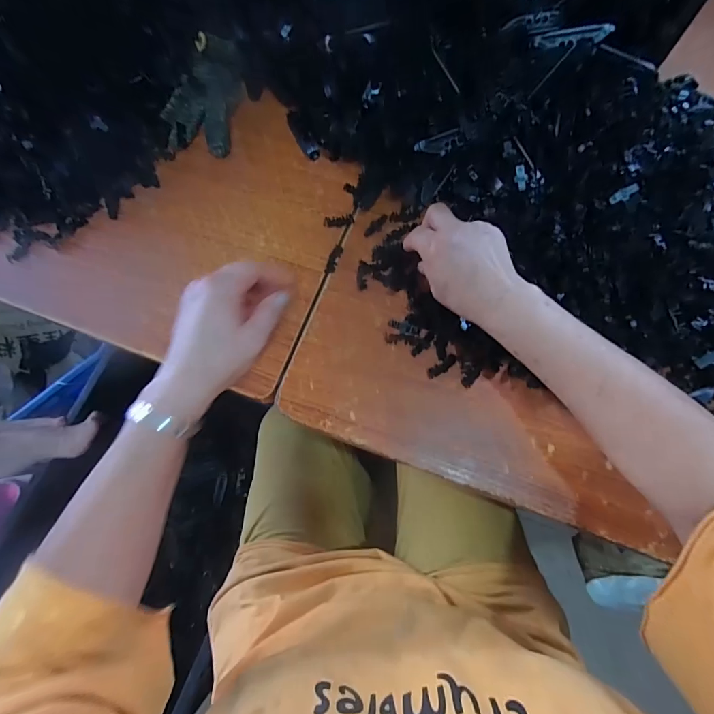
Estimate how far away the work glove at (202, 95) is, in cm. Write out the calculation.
Endpoints: (201, 32), (174, 152)
True size ≈ 16.2 cm
Apparent size = sqrt((201 - 174)^2 + (152 - 32)^2) = 123 px
Focal length ≈ 390 px
Depth = focal length * true size / apparent size = 390 * 16.2 / 123 = 51.4 cm
